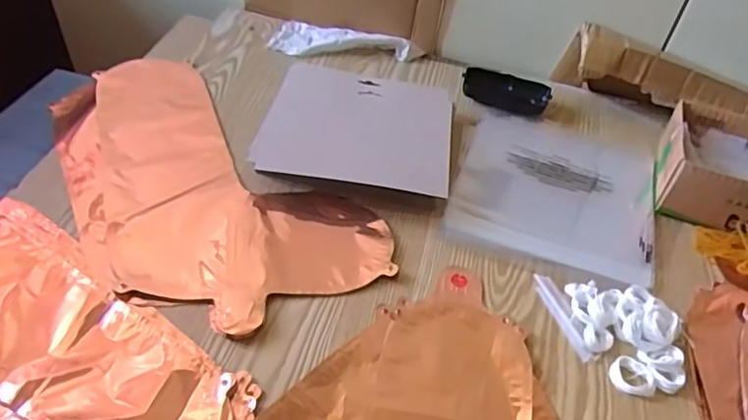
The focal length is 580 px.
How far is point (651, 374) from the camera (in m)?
0.465
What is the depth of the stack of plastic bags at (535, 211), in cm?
62.7
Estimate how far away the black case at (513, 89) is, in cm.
73.4
